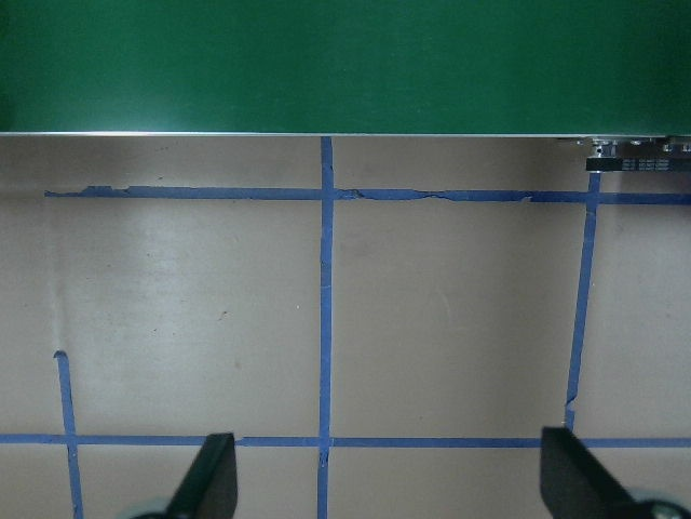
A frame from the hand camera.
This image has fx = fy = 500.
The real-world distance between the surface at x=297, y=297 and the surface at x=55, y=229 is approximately 22.2 centimeters.
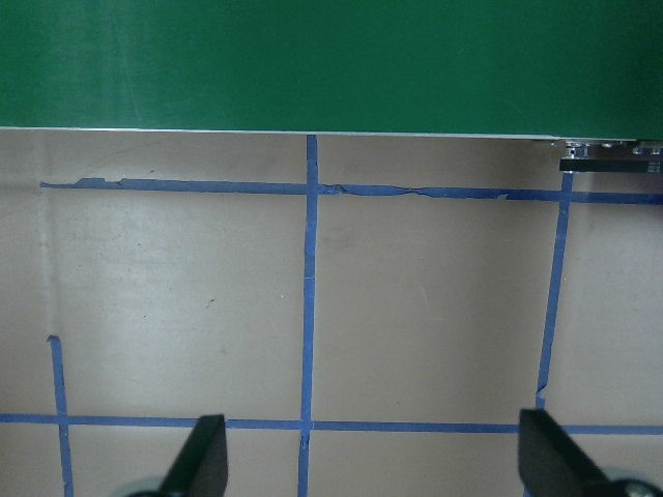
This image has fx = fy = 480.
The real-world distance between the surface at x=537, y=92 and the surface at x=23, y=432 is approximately 57.0 centimeters.
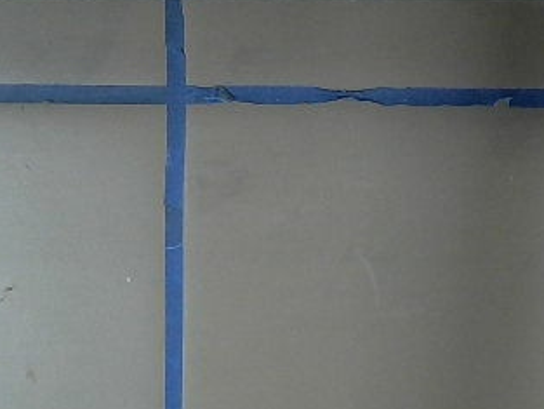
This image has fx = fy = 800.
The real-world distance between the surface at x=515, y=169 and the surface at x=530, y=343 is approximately 10.2 centimeters.
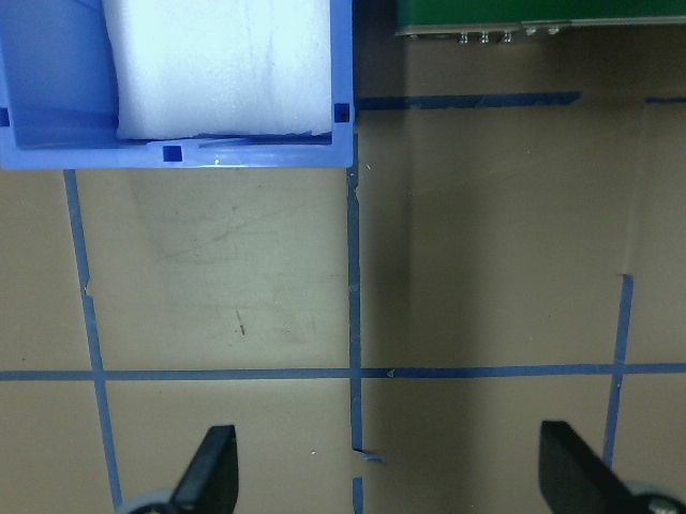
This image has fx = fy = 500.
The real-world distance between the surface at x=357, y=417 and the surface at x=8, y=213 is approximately 35.7 centimeters.
